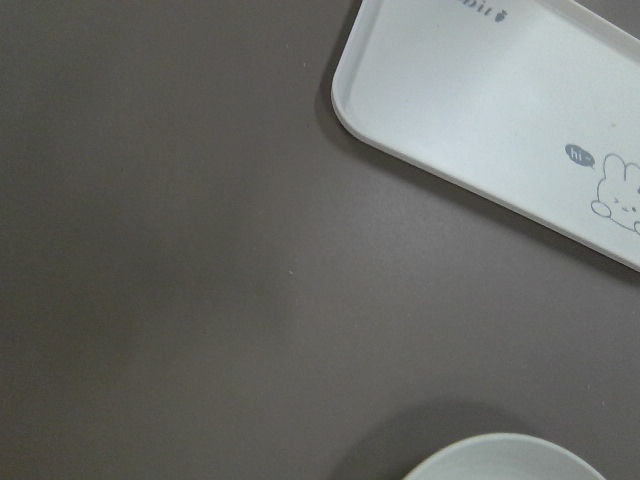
the depth at the spot at [448, 441]? A rough figure will do. Reply in plain English. The distance from the camera to the spot at [448, 441] is 264 mm.
Find the distance between the spot at [154, 195] and the spot at [259, 343]. A rough figure will do. Reply in plain English. The real-world distance between the spot at [154, 195] and the spot at [259, 343] is approximately 100 mm.
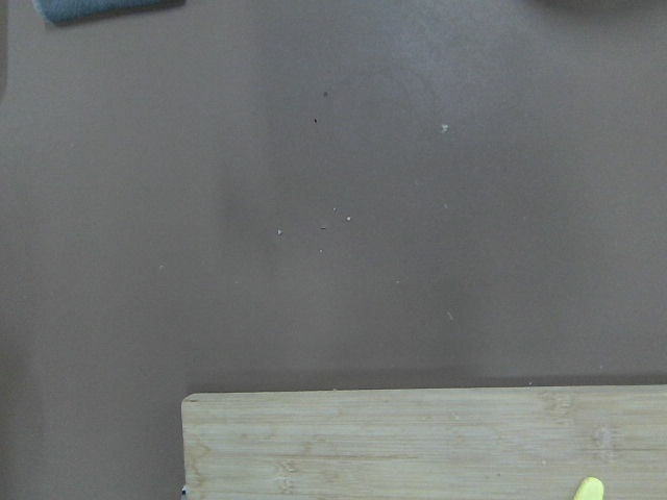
the depth at the spot at [264, 318]? A rough figure will do. Reply in plain English. The distance from the camera to the spot at [264, 318] is 344 mm.
Find the distance between the spot at [264, 318] and the spot at [408, 280]. A rough figure will do. Reply in plain English. The real-world distance between the spot at [264, 318] and the spot at [408, 280] is approximately 105 mm.
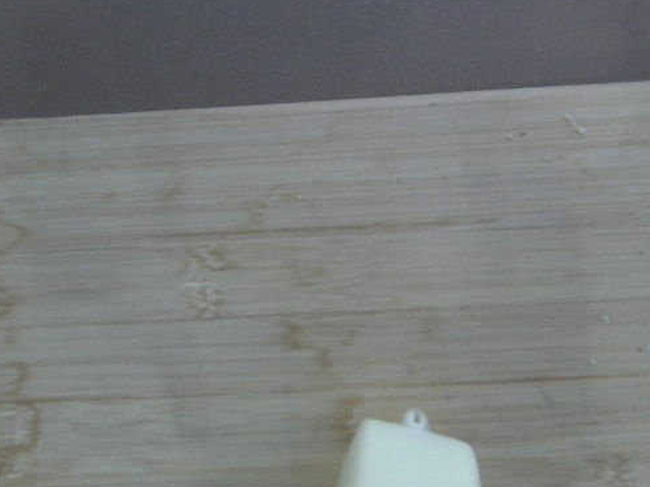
the depth at the spot at [213, 391]? A rough figure will do. Reply in plain English. The distance from the camera to the spot at [213, 391] is 190 mm.
Find the distance between the spot at [496, 69] and the spot at [497, 189]. A rough figure will do. Reply in plain English. The real-world distance between the spot at [496, 69] and the spot at [497, 189] is approximately 42 mm.
